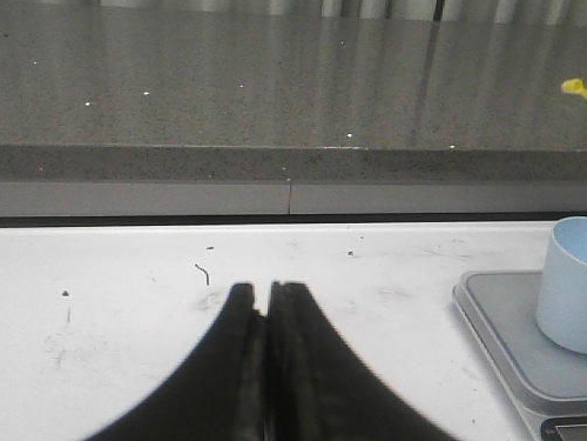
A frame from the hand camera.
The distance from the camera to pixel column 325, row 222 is twenty-six inches.
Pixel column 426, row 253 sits twenty-four inches from the camera.
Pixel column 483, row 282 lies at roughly twenty inches from the camera.
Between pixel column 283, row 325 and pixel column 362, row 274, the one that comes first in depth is pixel column 283, row 325.
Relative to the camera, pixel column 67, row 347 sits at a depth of eighteen inches.
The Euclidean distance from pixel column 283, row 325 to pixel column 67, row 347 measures sixteen inches.
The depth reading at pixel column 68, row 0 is forty inches.
